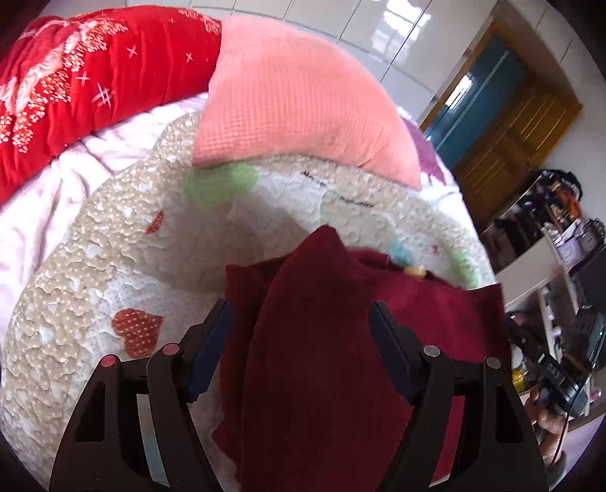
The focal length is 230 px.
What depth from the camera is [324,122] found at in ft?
0.872

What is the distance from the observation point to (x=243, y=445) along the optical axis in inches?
4.27

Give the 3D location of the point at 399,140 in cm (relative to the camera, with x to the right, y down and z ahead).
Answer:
(16.5, -18.0, 33.3)

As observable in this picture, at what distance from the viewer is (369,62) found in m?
1.231

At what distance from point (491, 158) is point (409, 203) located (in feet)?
8.713

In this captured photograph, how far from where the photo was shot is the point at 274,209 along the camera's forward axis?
260 mm

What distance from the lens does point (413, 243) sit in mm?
332

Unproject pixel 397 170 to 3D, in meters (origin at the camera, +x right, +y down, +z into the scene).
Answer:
(0.174, -0.139, 0.374)

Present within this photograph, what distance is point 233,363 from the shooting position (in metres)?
0.145

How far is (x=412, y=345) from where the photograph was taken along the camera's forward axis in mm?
77

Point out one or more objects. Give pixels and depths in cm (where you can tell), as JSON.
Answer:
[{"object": "dark red garment", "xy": [322, 341], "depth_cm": 15.8}, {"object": "quilted bedspread", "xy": [114, 265], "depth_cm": 16.1}, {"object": "wooden door", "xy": [511, 125]}]

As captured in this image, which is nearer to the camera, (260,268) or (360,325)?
(360,325)

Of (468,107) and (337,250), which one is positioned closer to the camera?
(337,250)

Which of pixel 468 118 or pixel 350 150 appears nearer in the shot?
pixel 350 150

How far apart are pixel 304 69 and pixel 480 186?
274.7cm

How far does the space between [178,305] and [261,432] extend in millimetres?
117

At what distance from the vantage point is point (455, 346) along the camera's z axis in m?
0.201

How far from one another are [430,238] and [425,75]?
67.91 inches
